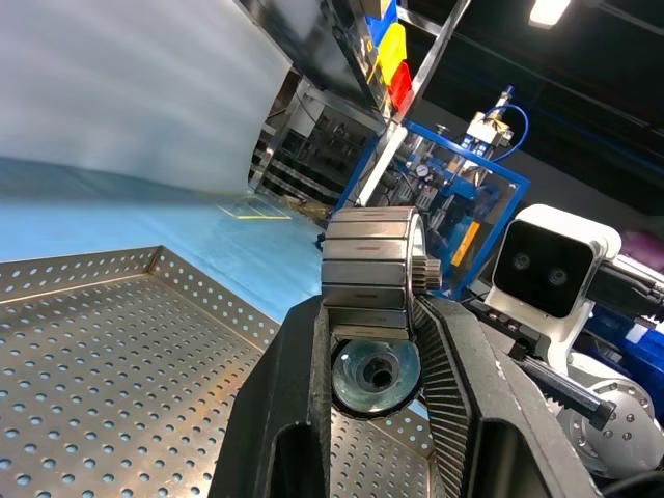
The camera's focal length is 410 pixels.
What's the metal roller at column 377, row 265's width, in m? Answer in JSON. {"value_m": 0.030}
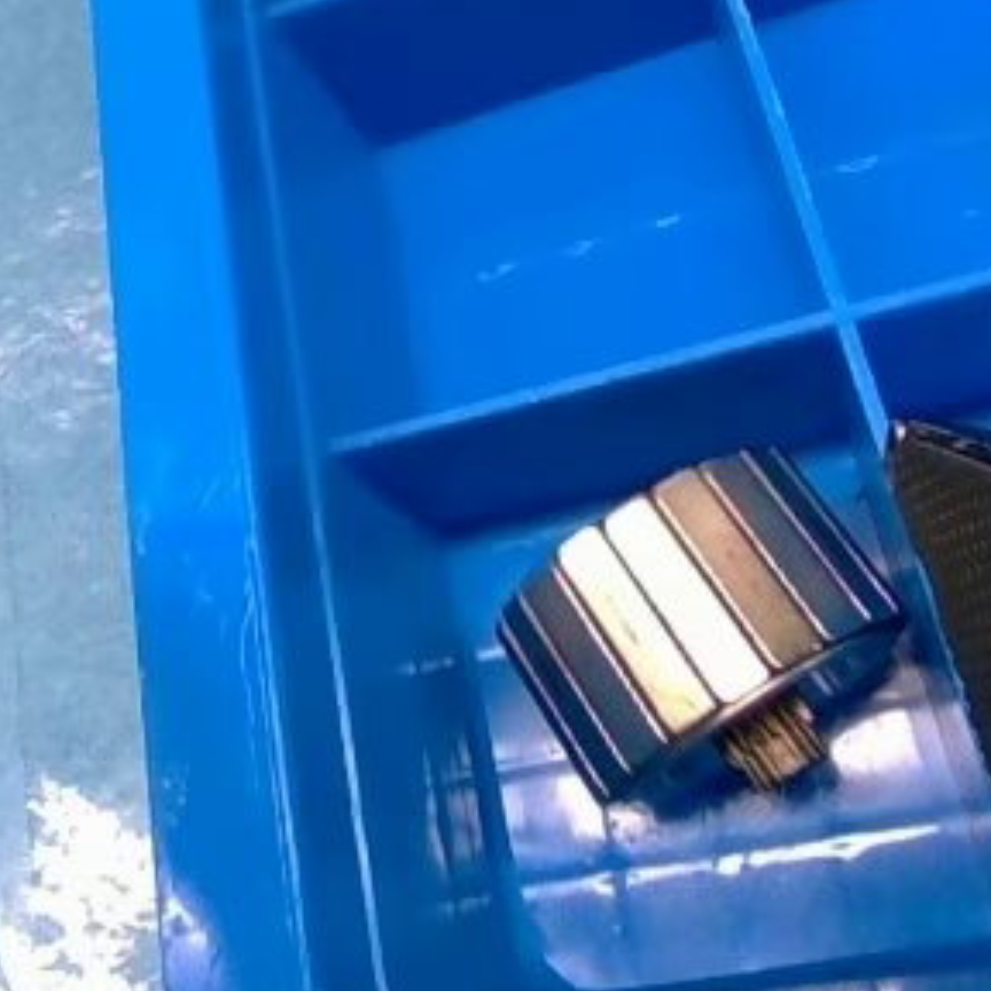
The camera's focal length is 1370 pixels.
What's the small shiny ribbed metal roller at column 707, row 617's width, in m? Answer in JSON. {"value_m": 0.032}
